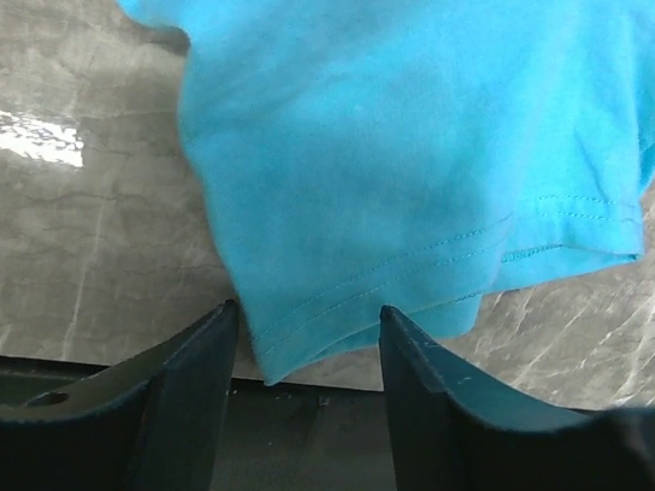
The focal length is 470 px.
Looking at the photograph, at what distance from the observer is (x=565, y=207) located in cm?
16.0

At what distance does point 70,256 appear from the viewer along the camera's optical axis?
13.1 centimetres

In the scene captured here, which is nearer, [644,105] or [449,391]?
[449,391]

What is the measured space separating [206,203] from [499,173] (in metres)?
0.09

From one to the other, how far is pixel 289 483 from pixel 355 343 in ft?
0.22

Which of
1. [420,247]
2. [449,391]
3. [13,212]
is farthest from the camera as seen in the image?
[420,247]

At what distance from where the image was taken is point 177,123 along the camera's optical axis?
5.00 inches

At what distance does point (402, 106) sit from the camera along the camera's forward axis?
5.34 inches

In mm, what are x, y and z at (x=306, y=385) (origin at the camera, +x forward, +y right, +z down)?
(170, -8, 51)

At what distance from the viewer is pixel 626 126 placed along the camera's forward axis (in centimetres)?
15.5

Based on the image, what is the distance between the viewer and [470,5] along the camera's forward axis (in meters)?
0.13

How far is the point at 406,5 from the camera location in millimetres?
129

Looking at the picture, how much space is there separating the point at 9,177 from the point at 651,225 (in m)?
0.23

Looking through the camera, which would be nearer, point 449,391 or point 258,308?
point 449,391

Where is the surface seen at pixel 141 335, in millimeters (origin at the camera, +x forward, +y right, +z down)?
(145, -58, 28)

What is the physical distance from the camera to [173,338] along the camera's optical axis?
0.11 m

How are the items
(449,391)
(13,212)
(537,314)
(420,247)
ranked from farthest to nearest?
(537,314) → (420,247) → (13,212) → (449,391)

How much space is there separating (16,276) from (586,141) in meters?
0.18

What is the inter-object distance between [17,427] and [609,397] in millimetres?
252

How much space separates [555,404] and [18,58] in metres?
0.24

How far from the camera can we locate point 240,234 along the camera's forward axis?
0.451 feet

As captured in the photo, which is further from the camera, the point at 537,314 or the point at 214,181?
the point at 537,314

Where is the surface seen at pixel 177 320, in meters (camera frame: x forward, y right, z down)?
(0.147, -0.047, 0.024)
